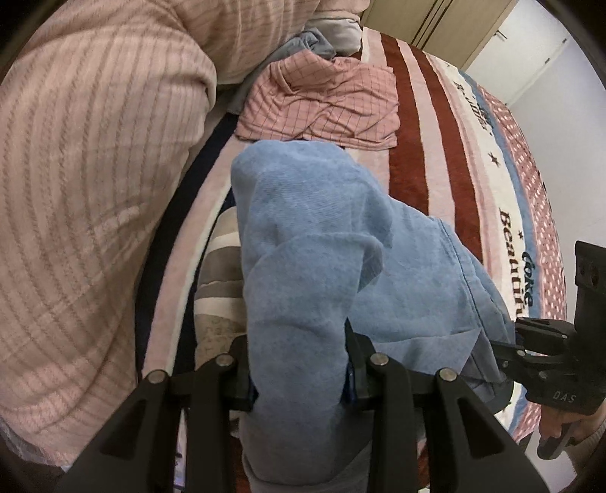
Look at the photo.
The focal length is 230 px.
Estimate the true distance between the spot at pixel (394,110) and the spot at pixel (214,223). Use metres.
0.375 metres.
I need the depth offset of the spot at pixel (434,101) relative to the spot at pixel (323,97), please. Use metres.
0.134 metres.
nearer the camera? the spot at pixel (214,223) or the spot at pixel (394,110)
The spot at pixel (214,223).
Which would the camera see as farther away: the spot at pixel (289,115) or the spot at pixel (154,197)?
The spot at pixel (289,115).
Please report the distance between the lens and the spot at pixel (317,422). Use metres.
0.060 metres.
